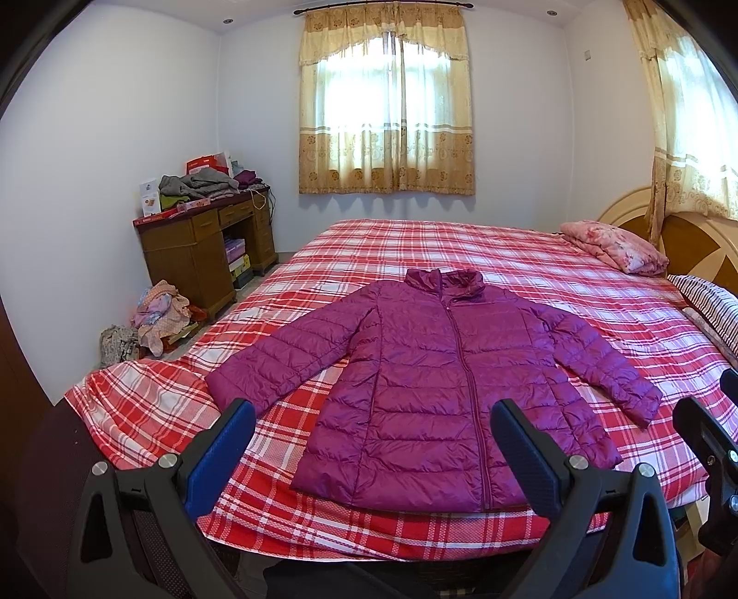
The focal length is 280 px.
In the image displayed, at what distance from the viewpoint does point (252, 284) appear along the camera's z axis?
2.227m

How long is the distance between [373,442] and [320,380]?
6.10 inches

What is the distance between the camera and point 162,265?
1.530 meters

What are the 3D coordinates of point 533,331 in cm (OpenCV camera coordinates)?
(32.1, 2.7, 50.1)

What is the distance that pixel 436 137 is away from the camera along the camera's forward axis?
1.901m

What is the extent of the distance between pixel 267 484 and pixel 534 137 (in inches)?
107.99

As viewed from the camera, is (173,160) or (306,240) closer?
(173,160)

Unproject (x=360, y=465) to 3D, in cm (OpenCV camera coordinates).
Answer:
(-1.4, 17.7, 31.1)

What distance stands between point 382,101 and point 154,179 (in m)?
1.795

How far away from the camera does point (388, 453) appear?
0.324 meters

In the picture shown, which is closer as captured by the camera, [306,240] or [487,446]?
[487,446]

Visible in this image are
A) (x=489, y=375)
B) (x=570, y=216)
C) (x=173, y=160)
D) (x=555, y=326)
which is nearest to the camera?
(x=489, y=375)

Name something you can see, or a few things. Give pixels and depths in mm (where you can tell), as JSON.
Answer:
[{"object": "wooden desk", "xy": [203, 258], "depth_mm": 1556}, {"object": "red plaid bed", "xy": [461, 244], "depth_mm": 1129}, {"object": "magenta quilted jacket", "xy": [443, 383], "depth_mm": 417}, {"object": "striped pillow", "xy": [711, 304]}, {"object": "pink folded quilt", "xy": [614, 247]}]

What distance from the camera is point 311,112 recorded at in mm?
1881

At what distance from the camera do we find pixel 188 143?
168.4 cm

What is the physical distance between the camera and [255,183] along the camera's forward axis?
6.919ft

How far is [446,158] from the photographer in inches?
78.03

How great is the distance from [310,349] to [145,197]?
180.6 cm
